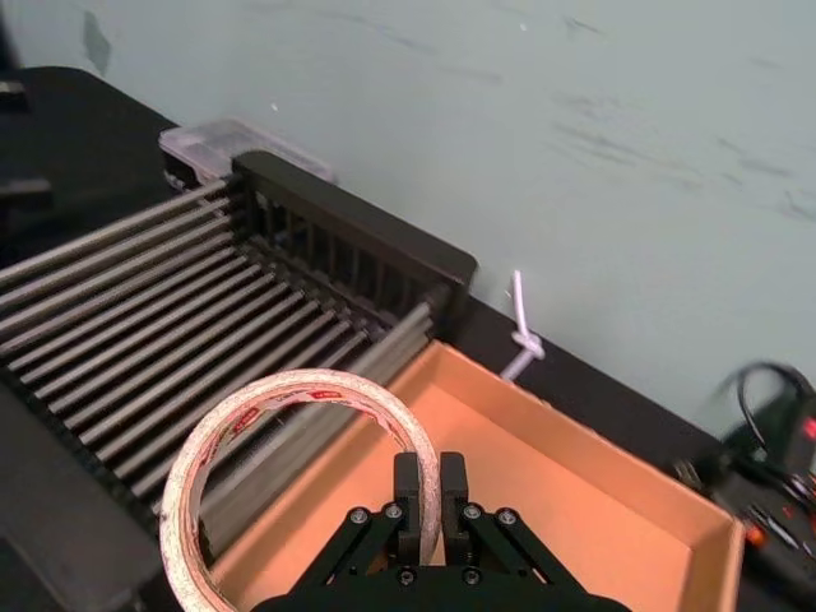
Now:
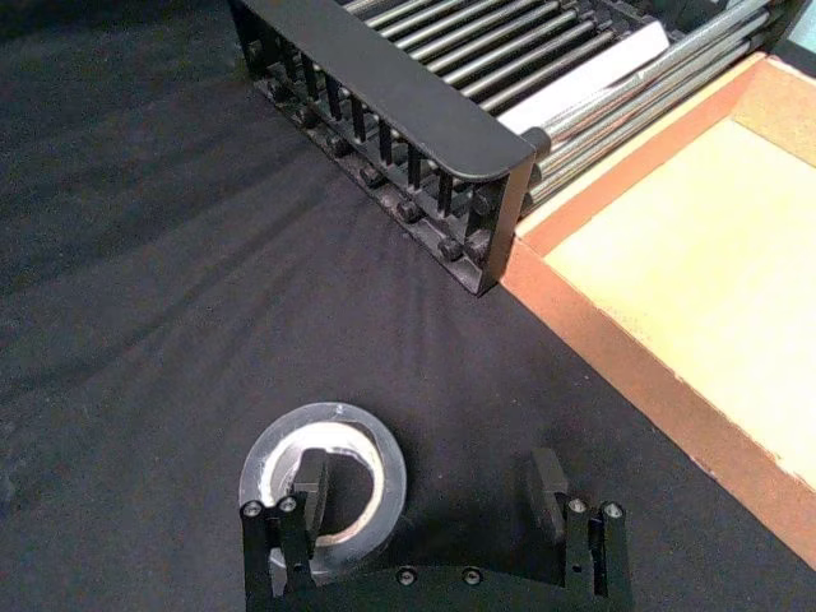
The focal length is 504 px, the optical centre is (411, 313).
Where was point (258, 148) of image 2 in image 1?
out of view
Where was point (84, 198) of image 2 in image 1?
out of view
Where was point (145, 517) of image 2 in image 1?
out of view
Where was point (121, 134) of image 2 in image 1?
out of view
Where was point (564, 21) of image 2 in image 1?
[291, 301]
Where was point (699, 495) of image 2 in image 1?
out of view
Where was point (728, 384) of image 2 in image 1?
out of view
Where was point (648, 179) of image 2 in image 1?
[361, 460]
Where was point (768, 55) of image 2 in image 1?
[442, 342]
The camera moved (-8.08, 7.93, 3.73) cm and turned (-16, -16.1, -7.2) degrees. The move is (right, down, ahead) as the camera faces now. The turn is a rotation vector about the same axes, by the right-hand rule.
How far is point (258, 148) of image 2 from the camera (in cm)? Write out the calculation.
In image 1: out of view, so can't triangulate
Estimated depth: about 30.0 cm
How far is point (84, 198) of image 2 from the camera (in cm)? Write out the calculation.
In image 1: out of view, so can't triangulate
Estimated depth: about 28.1 cm
